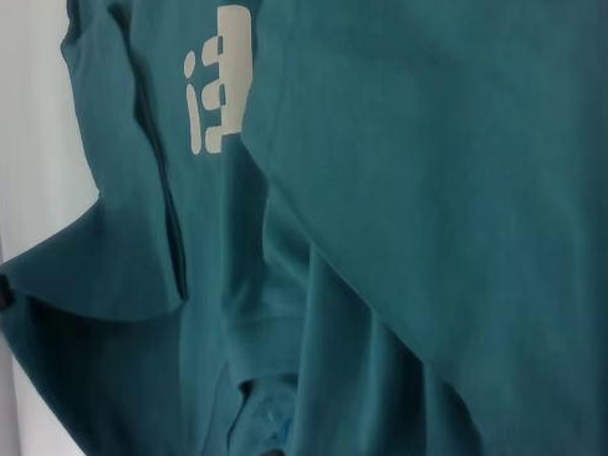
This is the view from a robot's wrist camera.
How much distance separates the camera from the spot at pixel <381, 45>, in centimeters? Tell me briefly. 24.0 cm from the camera.
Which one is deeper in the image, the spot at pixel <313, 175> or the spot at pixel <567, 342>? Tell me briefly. The spot at pixel <313, 175> is further away.
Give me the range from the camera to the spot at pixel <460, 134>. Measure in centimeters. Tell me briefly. 22.1 cm or so.
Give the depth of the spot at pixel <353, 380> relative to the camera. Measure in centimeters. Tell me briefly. Approximately 26.7 cm.
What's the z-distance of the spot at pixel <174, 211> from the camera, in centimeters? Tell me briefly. Estimated at 42.0 cm.
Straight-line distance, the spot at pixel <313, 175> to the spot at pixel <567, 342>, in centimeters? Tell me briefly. About 10.9 cm apart.
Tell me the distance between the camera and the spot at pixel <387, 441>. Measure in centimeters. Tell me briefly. Maybe 25.4 cm.
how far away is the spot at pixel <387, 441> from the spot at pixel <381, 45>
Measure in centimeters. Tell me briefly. Around 13.1 cm.
